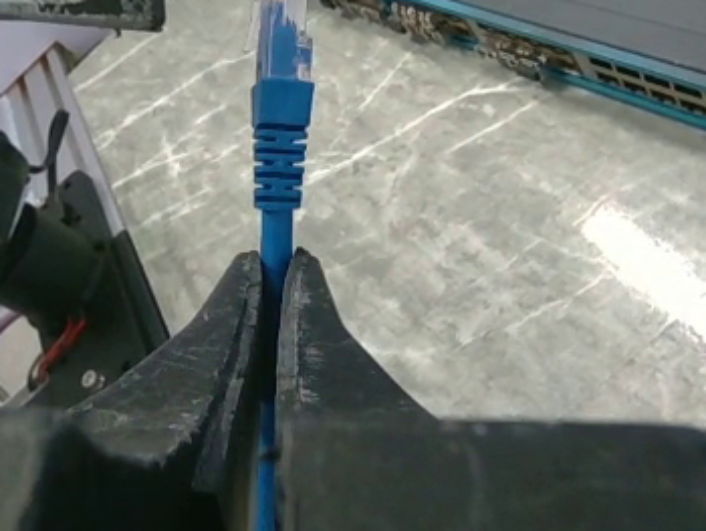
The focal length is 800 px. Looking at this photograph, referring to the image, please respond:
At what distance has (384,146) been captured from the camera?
1.435 ft

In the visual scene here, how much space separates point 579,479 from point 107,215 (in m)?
0.538

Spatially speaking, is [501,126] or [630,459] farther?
[501,126]

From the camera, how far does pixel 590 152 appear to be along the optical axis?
36.8 cm

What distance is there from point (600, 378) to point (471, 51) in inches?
7.74

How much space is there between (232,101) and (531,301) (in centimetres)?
26.6

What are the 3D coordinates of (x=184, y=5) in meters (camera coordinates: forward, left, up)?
(0.616, 0.136, 0.210)

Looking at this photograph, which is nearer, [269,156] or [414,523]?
[414,523]

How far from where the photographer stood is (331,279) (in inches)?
16.43

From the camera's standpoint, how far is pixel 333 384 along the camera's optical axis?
0.290 ft

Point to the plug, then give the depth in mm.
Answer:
(285, 1), 132 mm

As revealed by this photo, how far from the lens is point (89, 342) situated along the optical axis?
0.482 meters

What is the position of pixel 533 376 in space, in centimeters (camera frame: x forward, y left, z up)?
(33.9, -7.4, -4.5)

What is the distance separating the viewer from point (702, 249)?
12.76 inches

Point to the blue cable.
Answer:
[279, 170]

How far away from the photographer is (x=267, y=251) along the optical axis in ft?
0.452

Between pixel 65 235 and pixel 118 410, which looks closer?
pixel 118 410

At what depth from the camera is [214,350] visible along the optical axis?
0.324 feet

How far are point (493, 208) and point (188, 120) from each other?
0.832 feet
